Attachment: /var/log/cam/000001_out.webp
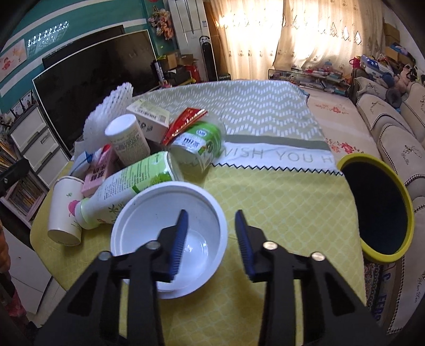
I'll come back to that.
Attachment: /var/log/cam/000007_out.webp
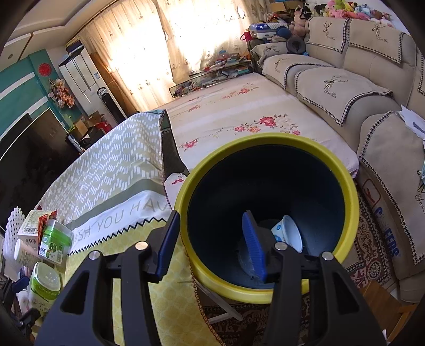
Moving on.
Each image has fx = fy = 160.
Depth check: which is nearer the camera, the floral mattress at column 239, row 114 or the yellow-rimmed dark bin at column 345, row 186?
the yellow-rimmed dark bin
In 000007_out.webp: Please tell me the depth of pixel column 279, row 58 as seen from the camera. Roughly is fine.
1216 millimeters
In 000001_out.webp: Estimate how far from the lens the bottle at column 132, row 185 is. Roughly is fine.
148 millimeters
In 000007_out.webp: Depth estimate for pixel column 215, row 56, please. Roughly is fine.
2142 millimeters
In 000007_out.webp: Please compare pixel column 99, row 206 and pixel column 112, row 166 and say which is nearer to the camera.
pixel column 99, row 206
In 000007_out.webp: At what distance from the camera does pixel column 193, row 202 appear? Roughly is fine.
231 millimeters
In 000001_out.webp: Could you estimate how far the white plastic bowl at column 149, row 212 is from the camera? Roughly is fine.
136 millimeters
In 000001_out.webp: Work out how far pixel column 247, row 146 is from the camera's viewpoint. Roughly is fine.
243 millimeters
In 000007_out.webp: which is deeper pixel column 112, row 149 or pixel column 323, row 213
pixel column 112, row 149
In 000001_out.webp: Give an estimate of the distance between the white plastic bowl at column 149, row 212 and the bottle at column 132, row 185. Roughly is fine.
33 millimeters
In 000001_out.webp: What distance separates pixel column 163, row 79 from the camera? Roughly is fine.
1788 millimeters
